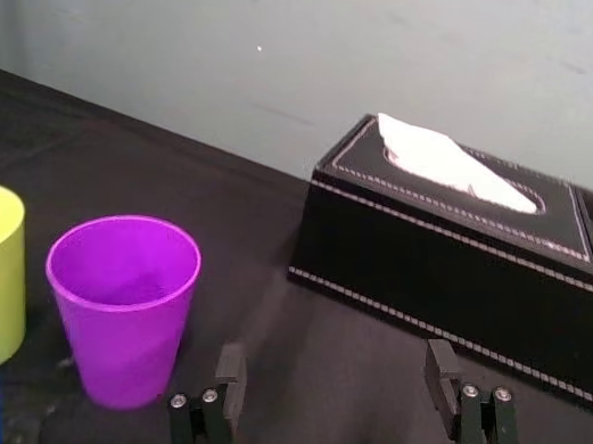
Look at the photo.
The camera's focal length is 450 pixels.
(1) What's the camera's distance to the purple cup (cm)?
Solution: about 23.4 centimetres
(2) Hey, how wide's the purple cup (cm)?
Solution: about 5.6 centimetres
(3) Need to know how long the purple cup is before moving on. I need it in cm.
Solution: about 9.2 centimetres
